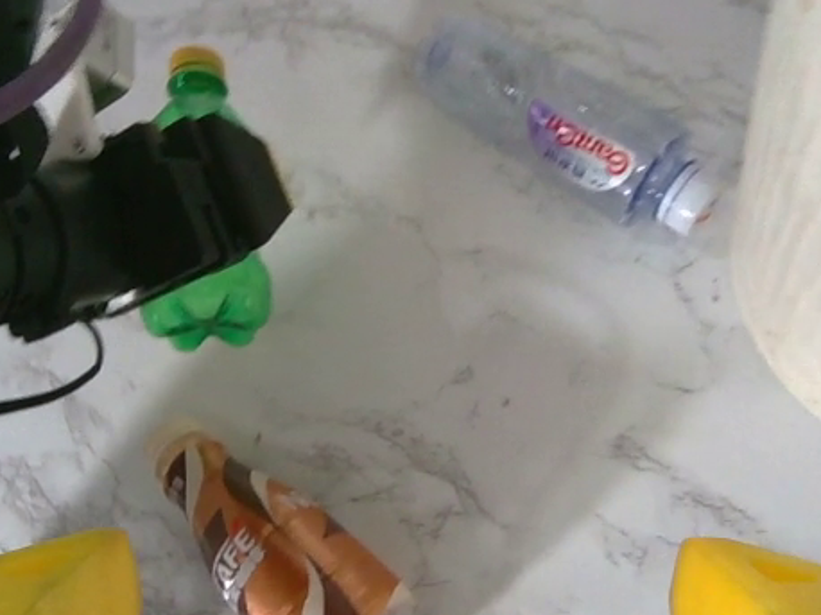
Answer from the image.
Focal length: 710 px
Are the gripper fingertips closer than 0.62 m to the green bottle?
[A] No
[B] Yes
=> B
